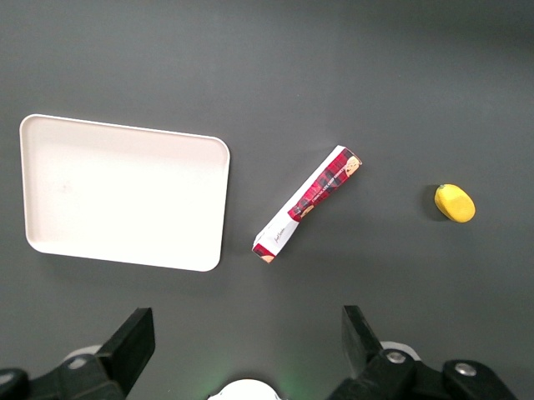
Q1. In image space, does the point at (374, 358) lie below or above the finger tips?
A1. below

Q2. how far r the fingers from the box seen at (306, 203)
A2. 40 cm

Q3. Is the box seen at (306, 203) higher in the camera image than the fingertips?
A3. yes

